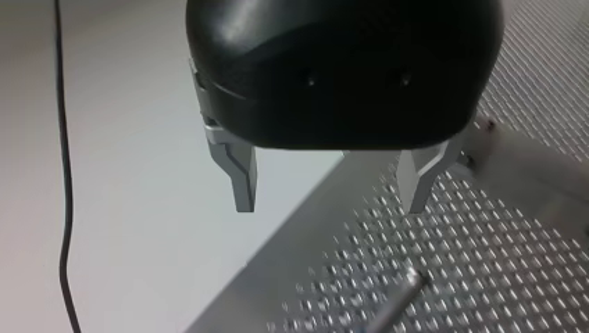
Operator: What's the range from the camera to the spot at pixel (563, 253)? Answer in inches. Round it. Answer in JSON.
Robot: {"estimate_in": 16}
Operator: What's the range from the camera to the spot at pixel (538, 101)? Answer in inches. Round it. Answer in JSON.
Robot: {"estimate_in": 23}
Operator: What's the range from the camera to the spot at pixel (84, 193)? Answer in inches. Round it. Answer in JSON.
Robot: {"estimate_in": 15}
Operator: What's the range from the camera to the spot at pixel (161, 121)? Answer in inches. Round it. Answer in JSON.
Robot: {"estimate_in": 18}
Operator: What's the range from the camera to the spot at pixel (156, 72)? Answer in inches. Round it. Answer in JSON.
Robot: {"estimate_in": 20}
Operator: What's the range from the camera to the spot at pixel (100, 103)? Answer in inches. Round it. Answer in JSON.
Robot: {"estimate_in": 18}
